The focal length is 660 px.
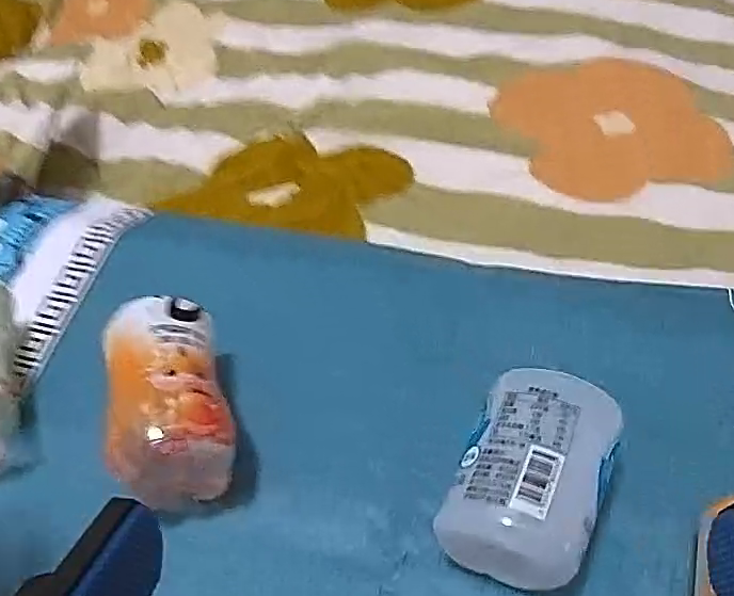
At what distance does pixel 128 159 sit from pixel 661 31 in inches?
30.16

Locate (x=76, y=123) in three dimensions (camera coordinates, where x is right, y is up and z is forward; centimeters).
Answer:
(-41.0, 24.5, 83.2)

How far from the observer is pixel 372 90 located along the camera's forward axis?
2.636 ft

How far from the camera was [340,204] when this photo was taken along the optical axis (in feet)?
2.244

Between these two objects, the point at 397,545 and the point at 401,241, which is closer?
the point at 397,545

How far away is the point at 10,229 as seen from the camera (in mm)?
439

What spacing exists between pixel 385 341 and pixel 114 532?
0.833ft

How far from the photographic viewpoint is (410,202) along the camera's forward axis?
26.62 inches

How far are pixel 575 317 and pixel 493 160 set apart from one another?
397 millimetres

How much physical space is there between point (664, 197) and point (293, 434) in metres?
0.510

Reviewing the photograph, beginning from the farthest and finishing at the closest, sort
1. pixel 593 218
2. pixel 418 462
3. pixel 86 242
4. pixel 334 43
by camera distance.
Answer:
pixel 334 43, pixel 593 218, pixel 86 242, pixel 418 462

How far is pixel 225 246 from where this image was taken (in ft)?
1.326

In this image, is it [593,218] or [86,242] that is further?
[593,218]

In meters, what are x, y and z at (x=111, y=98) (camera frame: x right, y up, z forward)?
(-0.375, 0.289, 0.873)

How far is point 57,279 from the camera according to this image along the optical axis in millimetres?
401

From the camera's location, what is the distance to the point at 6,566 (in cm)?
28.2

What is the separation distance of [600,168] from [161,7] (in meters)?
0.794

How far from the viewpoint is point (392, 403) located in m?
0.321

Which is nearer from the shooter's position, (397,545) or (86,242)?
(397,545)

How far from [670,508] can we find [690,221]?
440 mm

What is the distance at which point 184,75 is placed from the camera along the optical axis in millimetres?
901

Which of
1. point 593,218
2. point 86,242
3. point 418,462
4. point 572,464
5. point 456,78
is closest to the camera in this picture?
point 572,464

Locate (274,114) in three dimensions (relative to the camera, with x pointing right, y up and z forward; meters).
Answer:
(-0.120, 0.233, 0.809)
